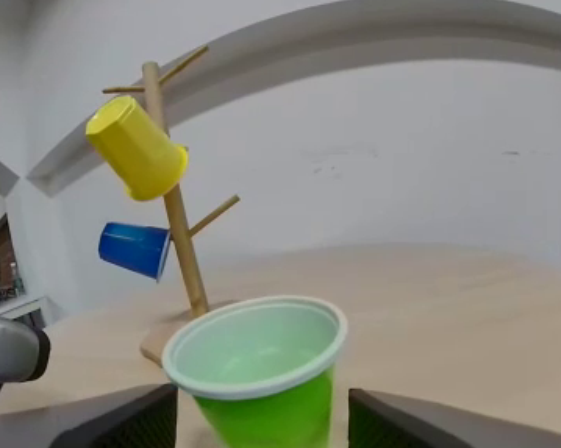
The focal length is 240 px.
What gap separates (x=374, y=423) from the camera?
0.07 metres

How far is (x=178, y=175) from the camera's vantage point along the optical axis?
0.693 ft

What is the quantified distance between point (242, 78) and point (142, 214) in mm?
701

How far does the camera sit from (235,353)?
106mm

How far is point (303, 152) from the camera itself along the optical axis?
80.1 centimetres

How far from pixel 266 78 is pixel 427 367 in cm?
93.4

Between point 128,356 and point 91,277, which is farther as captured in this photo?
point 91,277

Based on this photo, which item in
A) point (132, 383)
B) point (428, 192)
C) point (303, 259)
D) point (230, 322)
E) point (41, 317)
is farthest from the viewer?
point (41, 317)

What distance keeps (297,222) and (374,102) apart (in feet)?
1.57

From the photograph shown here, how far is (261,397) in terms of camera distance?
0.07 metres

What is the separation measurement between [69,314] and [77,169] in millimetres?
880

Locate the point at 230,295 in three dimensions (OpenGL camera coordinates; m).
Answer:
(-0.089, -0.127, -0.398)

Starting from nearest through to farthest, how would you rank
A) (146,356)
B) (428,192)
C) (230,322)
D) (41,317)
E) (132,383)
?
(230,322), (132,383), (146,356), (428,192), (41,317)

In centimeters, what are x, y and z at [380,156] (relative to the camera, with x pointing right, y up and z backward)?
(32.2, 22.3, -74.6)

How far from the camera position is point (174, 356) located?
3.60 inches

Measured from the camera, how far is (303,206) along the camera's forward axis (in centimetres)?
81.0

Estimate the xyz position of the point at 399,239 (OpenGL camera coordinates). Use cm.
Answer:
(39.1, -4.2, -74.2)

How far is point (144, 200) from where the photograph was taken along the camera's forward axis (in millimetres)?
205

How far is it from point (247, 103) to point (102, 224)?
0.93m

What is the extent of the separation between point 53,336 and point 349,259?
2.142 ft

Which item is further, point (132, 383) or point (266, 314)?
point (132, 383)

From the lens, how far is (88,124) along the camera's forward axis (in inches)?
6.25

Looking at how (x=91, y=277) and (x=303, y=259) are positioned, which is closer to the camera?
(x=303, y=259)
